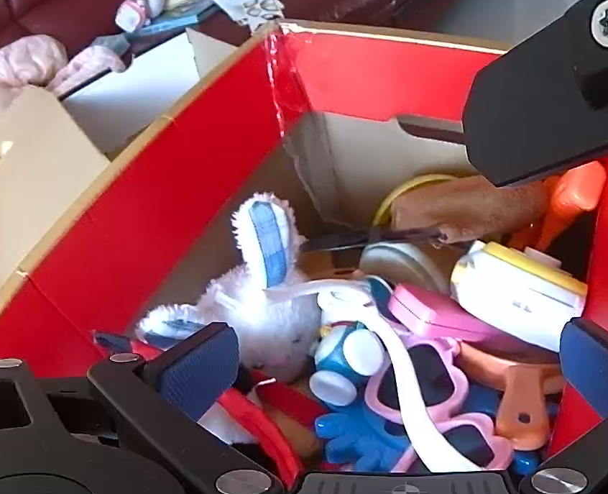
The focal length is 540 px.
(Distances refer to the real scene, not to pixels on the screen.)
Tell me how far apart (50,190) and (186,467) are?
1.707ft

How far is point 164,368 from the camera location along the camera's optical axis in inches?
4.16

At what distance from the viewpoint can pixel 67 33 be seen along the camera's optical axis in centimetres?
113.3

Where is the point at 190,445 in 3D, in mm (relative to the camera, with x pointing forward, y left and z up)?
(74, 17, -29)

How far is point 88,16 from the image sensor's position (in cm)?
116.5

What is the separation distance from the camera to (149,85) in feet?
2.23

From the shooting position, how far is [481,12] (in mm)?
1877

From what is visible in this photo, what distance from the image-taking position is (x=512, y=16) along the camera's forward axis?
1.82 m

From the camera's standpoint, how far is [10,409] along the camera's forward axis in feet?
0.28

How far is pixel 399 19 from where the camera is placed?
136.4 cm

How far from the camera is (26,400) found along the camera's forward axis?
0.268ft

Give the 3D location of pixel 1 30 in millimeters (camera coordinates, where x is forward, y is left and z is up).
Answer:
(1065, 750, 482)

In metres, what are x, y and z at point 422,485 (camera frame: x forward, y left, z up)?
(0.062, -0.014, -0.030)
